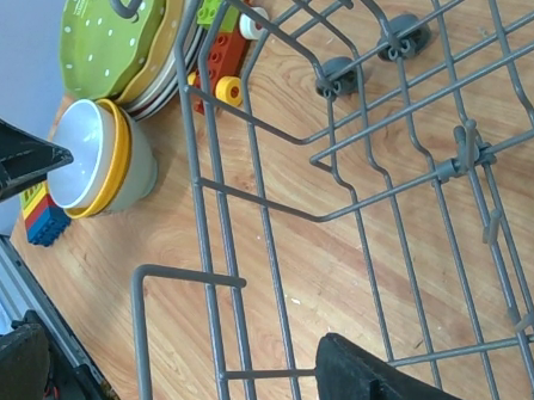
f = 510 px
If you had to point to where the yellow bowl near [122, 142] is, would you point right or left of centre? Left
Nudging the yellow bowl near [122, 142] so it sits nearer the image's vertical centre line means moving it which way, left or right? Right
